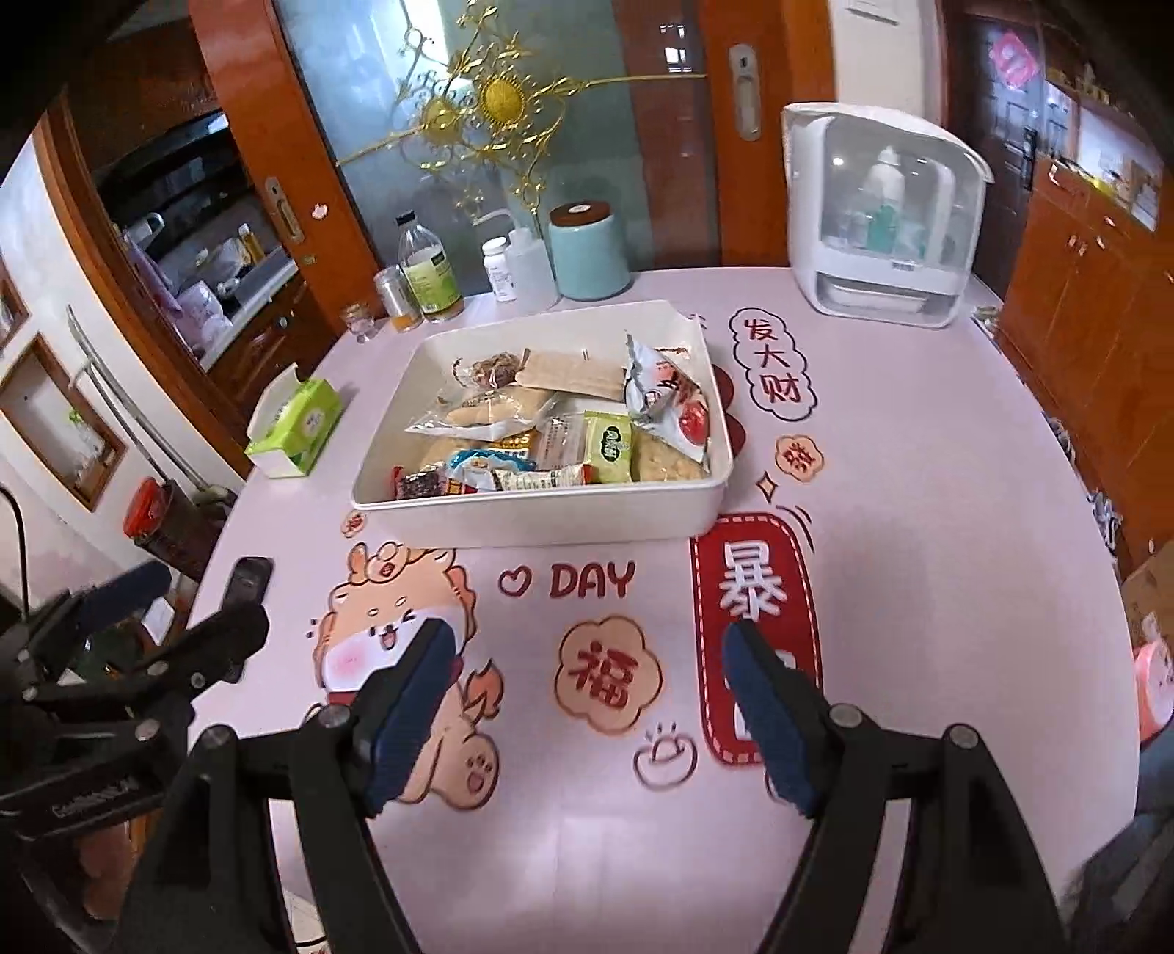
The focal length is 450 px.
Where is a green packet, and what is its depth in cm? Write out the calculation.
Pixel: (609, 432)
Opposite edges: (585, 446), (632, 446)
Size in pixels = 632 − 585 = 47 px
Actual size ≈ 3.8 cm
Depth = focal length × actual size / size in pixels = 450 × 3.8 / 47 = 36.4 cm
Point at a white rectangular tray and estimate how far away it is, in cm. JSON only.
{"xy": [679, 508], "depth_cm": 31.6}
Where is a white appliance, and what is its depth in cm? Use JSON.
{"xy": [886, 194], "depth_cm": 35.8}
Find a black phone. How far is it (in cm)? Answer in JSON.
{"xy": [250, 574], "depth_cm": 42.1}
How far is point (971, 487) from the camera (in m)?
0.331
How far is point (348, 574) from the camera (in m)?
0.407
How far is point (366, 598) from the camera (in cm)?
38.7
